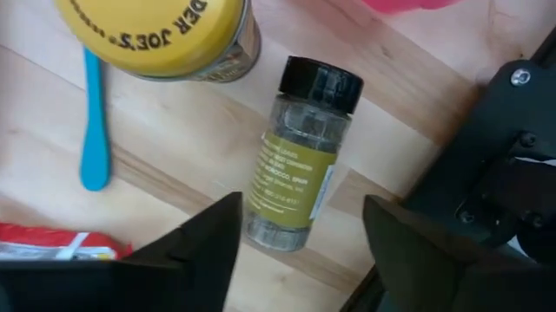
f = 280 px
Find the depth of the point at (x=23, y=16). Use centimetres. 17.0
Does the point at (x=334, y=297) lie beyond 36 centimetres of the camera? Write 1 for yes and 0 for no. 0
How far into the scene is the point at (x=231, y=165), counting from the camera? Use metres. 0.194
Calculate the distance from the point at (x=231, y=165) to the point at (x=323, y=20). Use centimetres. 10.9
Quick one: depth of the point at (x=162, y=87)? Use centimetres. 18.1
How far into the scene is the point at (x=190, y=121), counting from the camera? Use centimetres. 18.6
